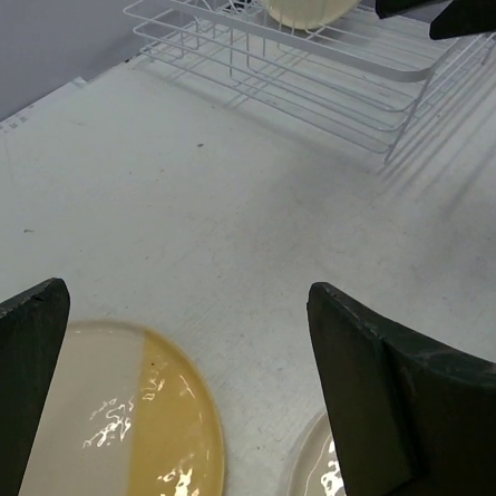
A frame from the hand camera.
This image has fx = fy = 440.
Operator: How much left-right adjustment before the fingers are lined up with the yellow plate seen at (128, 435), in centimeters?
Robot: 4.5cm left, approximately.
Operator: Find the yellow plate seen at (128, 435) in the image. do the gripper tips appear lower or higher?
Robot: The gripper tips are higher in the image.
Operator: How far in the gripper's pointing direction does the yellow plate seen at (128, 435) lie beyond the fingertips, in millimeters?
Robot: Estimated 5mm.
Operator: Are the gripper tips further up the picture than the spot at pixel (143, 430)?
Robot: Yes.
